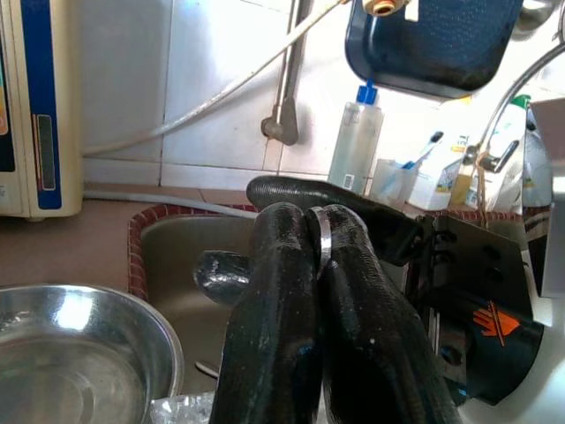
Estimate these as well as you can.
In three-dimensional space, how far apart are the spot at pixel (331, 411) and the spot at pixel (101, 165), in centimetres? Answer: 50.0 cm
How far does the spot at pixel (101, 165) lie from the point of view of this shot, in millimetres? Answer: 482 mm
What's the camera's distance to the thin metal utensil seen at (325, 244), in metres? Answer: 0.077 m
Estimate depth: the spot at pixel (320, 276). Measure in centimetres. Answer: 7.4 cm
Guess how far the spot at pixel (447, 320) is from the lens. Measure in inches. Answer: 4.4 in
